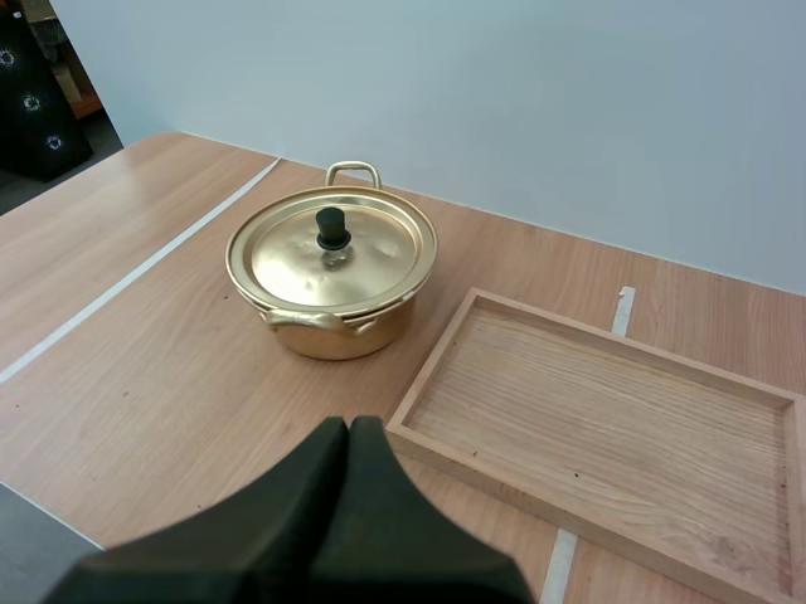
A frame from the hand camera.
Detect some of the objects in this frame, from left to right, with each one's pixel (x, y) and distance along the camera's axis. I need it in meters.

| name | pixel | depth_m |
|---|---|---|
| gold pot with lid | [335, 273] | 0.373 |
| wooden tray | [686, 471] | 0.328 |

